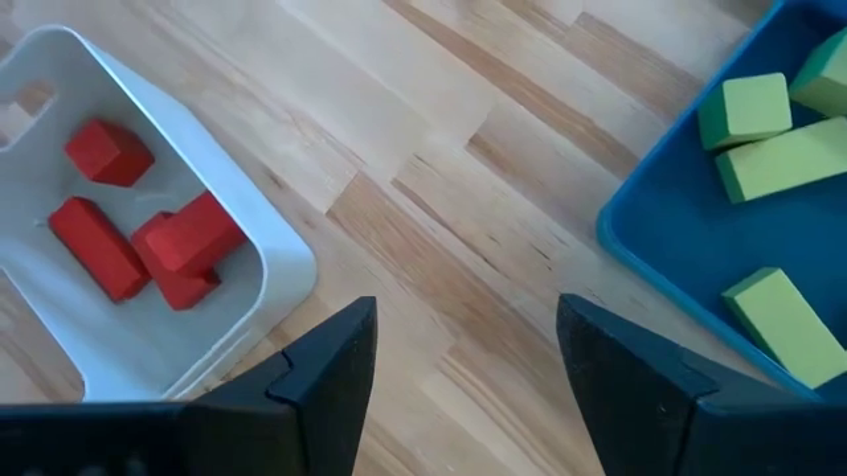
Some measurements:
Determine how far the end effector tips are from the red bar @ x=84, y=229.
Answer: My estimate: 30.4 cm.
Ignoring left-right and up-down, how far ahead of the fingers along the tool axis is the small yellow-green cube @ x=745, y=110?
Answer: Approx. 13.2 cm.
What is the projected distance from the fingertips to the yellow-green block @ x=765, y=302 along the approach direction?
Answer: Approximately 10.7 cm.
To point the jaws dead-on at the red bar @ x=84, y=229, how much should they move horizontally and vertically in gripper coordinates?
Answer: Aligning the claw with the red bar @ x=84, y=229 in gripper coordinates takes 24.6 cm left and 3.8 cm down.
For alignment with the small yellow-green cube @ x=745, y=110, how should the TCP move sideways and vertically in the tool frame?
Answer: Adjust 15.0 cm right and 4.2 cm up.
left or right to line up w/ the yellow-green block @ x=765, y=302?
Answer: It's right for the yellow-green block @ x=765, y=302.
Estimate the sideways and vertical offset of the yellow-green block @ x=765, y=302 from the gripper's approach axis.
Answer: It's 17.0 cm right and 5.6 cm down in the gripper's frame.
